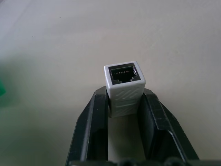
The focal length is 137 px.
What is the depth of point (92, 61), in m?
0.133
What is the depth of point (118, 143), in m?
0.087
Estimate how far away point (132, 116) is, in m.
0.096
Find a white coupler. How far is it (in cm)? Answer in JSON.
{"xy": [124, 83], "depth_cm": 7.3}
